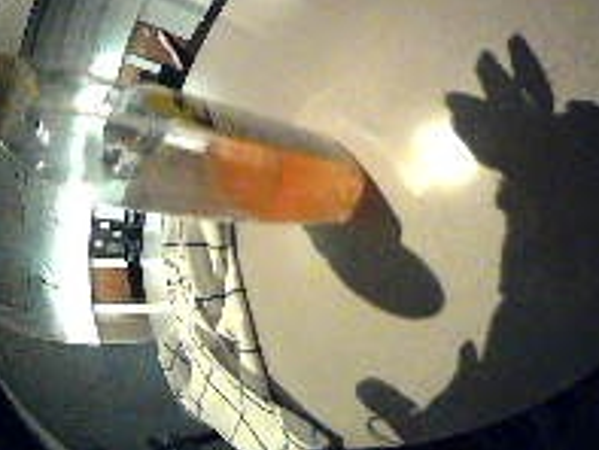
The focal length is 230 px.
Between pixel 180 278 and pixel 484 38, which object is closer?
pixel 484 38

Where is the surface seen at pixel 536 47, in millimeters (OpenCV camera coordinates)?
(99, -74, 41)

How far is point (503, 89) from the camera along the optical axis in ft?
0.19

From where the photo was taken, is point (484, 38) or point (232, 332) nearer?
point (484, 38)

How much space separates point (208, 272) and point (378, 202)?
20.0 cm

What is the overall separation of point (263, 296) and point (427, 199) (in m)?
0.16

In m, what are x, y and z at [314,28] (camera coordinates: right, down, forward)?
(0.003, -0.165, 0.152)

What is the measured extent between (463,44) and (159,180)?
0.14m

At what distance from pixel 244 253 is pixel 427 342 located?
0.556 feet

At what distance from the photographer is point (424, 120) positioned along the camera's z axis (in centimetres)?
8.9

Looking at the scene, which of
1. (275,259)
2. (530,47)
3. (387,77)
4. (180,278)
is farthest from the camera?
(180,278)

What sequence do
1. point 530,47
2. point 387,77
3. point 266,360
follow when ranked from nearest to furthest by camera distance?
point 530,47
point 387,77
point 266,360

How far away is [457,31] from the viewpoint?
68 millimetres

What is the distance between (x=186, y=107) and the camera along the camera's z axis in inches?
2.70

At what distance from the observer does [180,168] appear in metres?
0.06

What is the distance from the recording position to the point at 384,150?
0.11 metres

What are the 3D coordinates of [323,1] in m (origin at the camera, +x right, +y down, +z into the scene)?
(0.008, -0.199, 0.145)

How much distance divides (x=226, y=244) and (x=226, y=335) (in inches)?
3.66

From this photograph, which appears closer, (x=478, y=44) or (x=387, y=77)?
(x=478, y=44)

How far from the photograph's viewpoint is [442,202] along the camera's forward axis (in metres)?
0.09

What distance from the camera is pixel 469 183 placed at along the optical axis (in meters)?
0.08

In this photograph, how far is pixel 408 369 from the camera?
0.10 meters

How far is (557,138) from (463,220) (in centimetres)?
5.3
